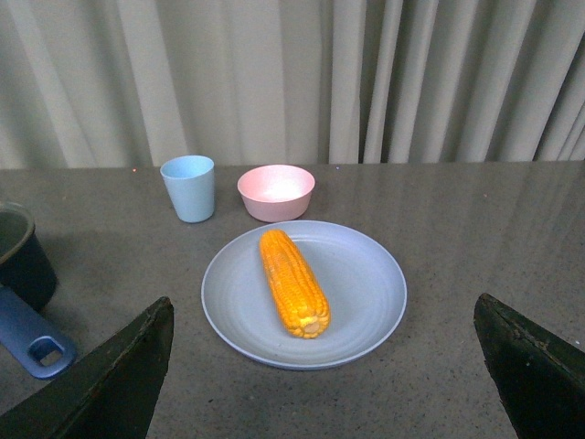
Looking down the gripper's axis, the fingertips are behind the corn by 19.0 centimetres.
